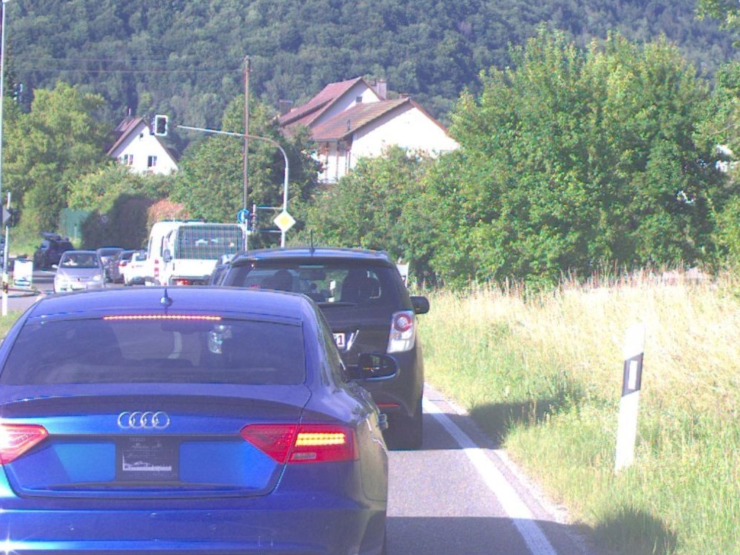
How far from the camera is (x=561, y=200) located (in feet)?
186

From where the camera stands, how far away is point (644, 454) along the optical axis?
16.5 meters

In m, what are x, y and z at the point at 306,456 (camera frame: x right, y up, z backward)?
(-0.23, -0.64, -9.14)

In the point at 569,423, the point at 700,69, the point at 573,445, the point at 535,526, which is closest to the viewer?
the point at 535,526

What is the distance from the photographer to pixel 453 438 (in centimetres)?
2112

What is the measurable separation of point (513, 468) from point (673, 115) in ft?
175

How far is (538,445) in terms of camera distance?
19.2m

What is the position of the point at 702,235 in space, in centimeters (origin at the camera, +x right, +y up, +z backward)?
(922, 116, -6964)

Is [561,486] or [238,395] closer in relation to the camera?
[238,395]

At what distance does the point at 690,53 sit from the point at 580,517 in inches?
2245

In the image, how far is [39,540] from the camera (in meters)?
9.03

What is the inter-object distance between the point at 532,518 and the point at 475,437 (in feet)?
22.3

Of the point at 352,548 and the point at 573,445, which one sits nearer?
the point at 352,548

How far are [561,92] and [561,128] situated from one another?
1.23 m

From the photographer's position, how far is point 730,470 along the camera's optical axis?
15.0 m

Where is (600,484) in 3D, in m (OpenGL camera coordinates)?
(1.42, -1.27, -15.47)

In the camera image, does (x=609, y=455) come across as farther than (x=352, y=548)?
Yes

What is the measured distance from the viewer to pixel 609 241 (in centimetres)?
5730

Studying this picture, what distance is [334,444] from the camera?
923 cm

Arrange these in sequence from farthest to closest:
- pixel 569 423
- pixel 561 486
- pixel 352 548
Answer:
pixel 569 423 > pixel 561 486 > pixel 352 548

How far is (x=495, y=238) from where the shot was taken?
2259 inches

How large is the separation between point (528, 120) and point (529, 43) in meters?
1.77

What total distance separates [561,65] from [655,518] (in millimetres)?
45111
